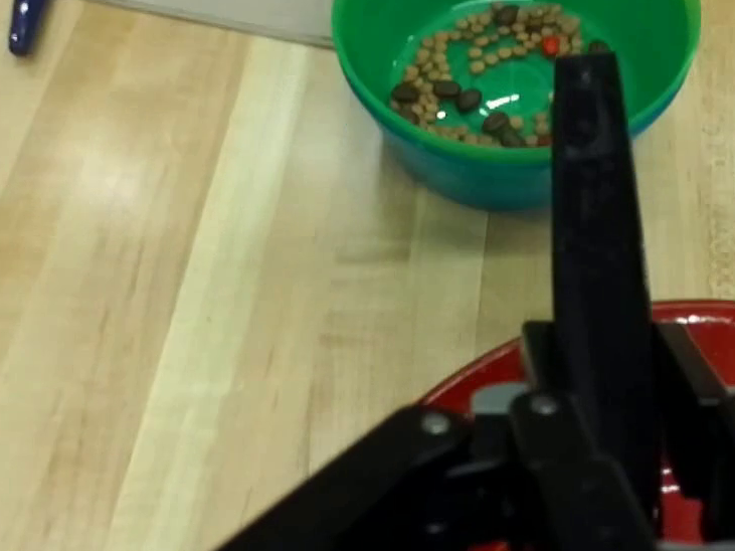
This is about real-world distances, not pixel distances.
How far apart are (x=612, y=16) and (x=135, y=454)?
23.1 cm

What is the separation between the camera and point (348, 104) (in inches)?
11.87

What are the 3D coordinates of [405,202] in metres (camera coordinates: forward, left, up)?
(0.277, -0.015, 0.027)

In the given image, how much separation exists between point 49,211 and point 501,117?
0.569ft

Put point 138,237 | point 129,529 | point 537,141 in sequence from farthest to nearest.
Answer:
point 138,237 > point 537,141 > point 129,529

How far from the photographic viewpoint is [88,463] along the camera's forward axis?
0.25 m

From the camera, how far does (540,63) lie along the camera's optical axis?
28.1 cm

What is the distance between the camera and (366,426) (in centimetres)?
24.2

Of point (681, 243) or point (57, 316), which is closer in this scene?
point (681, 243)

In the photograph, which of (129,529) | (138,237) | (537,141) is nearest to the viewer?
(129,529)

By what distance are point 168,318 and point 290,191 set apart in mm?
64

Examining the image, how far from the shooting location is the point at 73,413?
261mm

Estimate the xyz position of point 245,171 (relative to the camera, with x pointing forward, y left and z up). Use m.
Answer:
(0.295, 0.046, 0.040)

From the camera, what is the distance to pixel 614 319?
0.14 meters

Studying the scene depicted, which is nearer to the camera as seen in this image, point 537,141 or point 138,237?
point 537,141

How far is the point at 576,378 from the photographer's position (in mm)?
140

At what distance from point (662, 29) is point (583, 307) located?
0.15 metres

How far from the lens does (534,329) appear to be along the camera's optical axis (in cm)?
16.0

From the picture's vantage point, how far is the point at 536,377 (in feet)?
0.46

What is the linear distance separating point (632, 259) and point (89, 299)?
0.20m

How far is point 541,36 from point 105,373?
0.20 metres

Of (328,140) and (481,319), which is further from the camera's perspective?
(328,140)

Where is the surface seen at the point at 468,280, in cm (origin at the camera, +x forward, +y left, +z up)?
(26.0, -3.6, -0.2)
